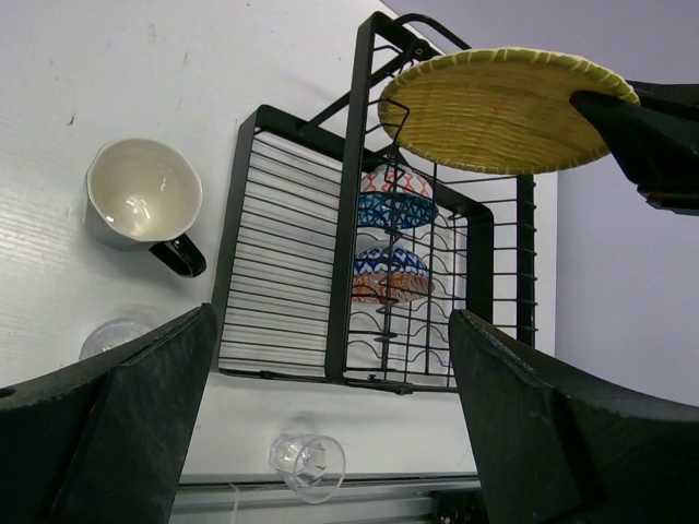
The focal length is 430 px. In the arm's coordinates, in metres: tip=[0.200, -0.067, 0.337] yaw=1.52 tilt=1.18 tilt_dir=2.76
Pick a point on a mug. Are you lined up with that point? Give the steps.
Mug: pixel (144, 188)
Going straight down, the gripper lands at: (129, 328)
Offset right in the picture ≈ -0.019 m (measured parallel to the ground, though from here the point appears right of the landing spot)
Offset up in the picture ≈ 0.108 m
Picture right, in the arm's axes = (cos(yaw), sin(yaw)) = (cos(1.52), sin(1.52)) = (0.051, 0.999)
Picture up, in the arm's axes = (-sin(yaw), cos(yaw)) = (-0.999, 0.051)
Move = offset right × picture right + offset up × picture up = -0.019 × (0.051, 0.999) + 0.108 × (-0.999, 0.051) = (-0.109, -0.013) m
Target = tip + move = (0.200, -0.067) + (-0.109, -0.013) = (0.091, -0.080) m
Distance to move = √((-0.109)² + (-0.013)²) = 0.110 m
Lined up (within 0.02 m)? 0.110 ≥ 0.02, so no
